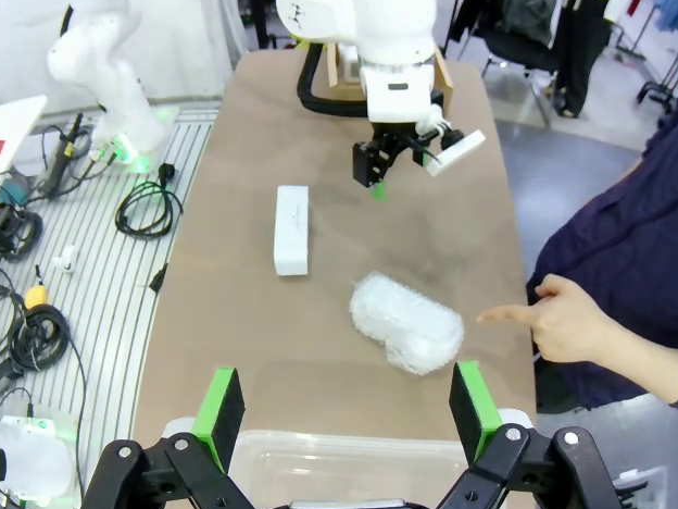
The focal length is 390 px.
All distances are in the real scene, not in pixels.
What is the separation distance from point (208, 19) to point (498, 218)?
1.724 meters

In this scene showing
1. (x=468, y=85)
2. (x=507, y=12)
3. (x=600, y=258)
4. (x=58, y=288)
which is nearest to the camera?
(x=600, y=258)

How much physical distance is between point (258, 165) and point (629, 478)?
173.1 centimetres

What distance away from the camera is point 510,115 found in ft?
6.898

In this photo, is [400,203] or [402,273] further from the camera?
[400,203]

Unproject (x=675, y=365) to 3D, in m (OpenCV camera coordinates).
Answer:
(0.395, 0.128, 0.330)

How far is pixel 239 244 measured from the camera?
64.3 cm

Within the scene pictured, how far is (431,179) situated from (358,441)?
479 mm

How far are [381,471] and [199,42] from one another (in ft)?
6.519

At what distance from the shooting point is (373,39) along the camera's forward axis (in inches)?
14.35

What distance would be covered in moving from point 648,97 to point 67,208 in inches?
151.31

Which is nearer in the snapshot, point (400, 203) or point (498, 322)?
point (498, 322)

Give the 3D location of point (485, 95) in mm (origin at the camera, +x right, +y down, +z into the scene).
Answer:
(343, -376, 840)

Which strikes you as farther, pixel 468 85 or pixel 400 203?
pixel 468 85

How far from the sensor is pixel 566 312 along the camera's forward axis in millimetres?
381

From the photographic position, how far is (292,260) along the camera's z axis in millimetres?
562

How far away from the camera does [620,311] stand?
1.566 feet

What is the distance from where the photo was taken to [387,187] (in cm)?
69.8

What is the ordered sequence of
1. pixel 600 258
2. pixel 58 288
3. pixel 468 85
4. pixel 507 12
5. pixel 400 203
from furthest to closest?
pixel 507 12, pixel 468 85, pixel 58 288, pixel 400 203, pixel 600 258

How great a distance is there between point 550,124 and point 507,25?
25.79 inches

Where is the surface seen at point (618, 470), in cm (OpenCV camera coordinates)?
(117.7, 89.7, 118.2)

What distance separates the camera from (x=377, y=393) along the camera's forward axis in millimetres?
529

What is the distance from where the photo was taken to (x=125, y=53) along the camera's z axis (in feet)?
5.637
